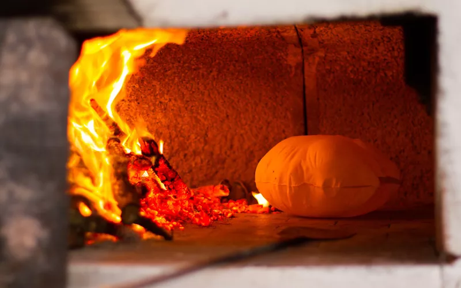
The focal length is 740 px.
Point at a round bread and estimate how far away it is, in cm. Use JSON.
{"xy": [325, 177], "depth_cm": 111.8}
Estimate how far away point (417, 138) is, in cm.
132.2
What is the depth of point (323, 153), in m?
1.138
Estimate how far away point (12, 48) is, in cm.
85.0
